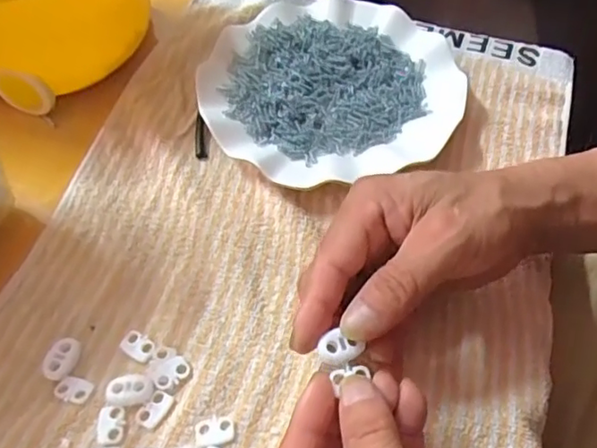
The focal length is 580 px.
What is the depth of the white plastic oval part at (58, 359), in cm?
30.4
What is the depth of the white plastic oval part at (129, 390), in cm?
29.6
